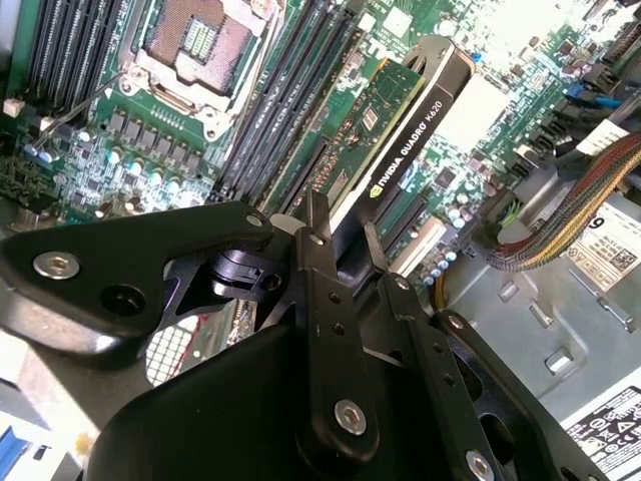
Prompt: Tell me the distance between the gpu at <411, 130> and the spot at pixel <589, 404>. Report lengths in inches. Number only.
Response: 6.3

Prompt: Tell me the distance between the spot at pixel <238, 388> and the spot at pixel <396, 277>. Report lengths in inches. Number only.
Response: 3.1

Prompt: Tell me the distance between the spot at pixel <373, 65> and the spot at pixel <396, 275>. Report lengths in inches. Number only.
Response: 6.3

